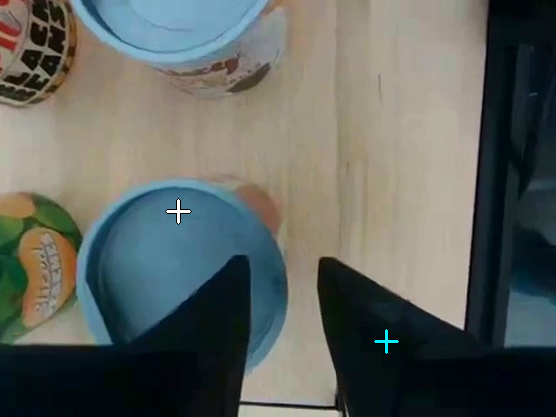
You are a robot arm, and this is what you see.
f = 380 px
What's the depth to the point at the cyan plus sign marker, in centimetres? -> The point at the cyan plus sign marker sits about 6.4 centimeters away.
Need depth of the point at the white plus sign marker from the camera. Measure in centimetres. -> Somewhere near 12.1 centimeters.
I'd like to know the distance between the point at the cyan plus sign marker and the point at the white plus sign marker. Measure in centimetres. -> roughly 7.9 centimeters
